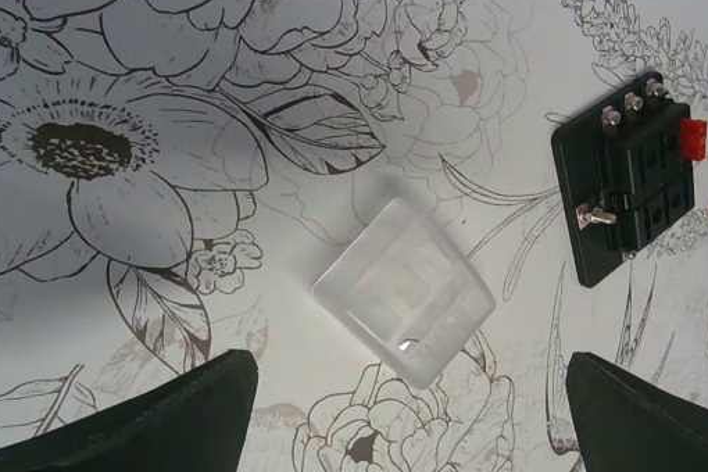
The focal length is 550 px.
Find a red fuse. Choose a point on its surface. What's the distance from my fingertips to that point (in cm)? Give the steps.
Where the fingertips would meet: pixel (391, 361), depth ≈ 15.0 cm
Red fuse: pixel (693, 131), depth ≈ 24.4 cm
Ahead = object depth - fingertip depth = 24.4 - 15.0 = 9.4 cm
Right of the fingertips ≈ 13.3 cm
Down from the fingertips ≈ -9.3 cm
Total distance = sqrt(ahead^2 + right^2 + down^2) = sqrt(9.4^2 + 13.3^2 + (-9.3)^2) = 18.8 cm
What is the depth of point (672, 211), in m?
0.267
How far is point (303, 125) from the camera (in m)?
0.175
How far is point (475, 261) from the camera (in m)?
0.235
